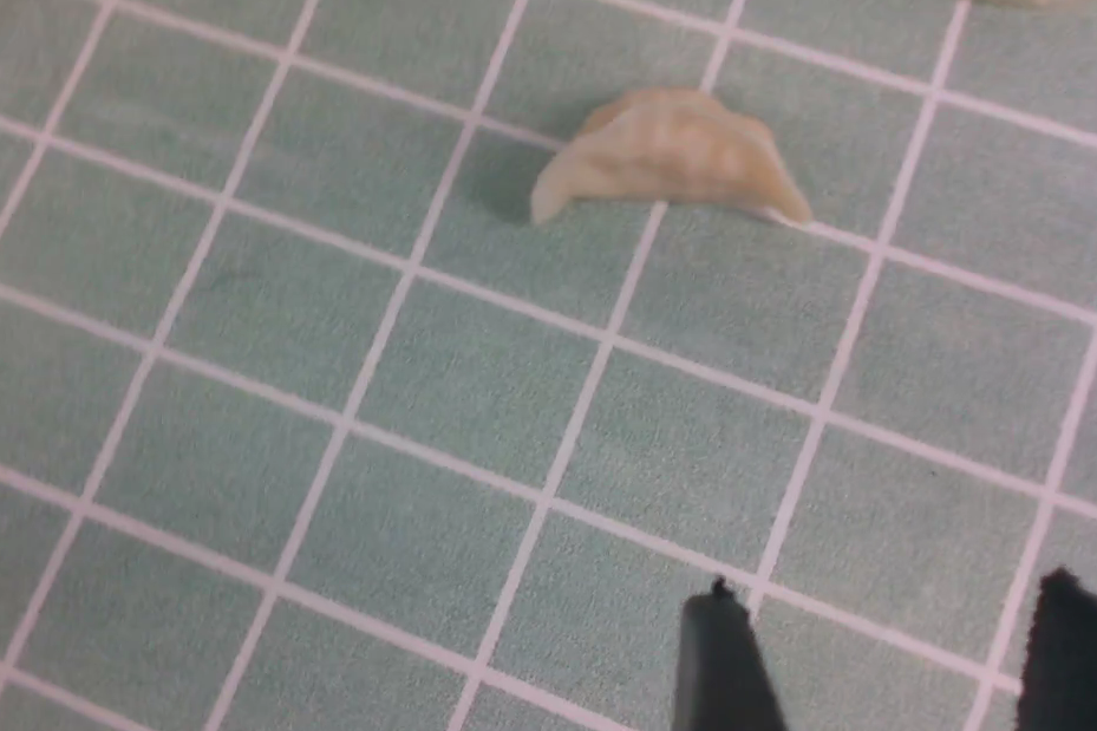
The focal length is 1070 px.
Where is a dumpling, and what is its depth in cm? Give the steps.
Pixel: (665, 145)
Endpoints: (671, 89), (671, 201)
Apparent size = 201 - 89 = 112 px
Real size ~ 2.5 cm
Depth = focal length * real size / apparent size = 1070 * 2.5 / 112 = 23.9 cm
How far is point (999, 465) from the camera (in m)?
0.228
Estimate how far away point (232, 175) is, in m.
0.261
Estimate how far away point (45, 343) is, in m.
0.257
